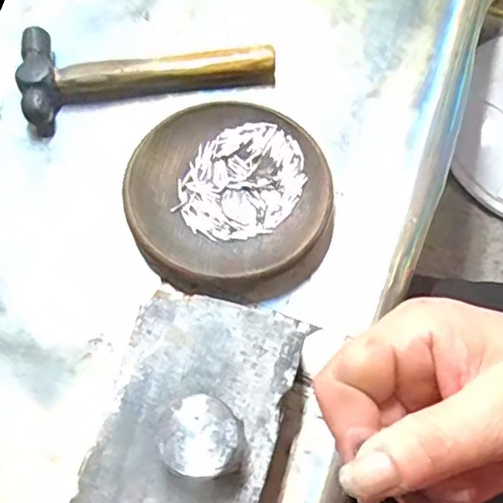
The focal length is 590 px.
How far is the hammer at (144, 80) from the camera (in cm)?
36.4
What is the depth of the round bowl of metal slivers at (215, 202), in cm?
33.5
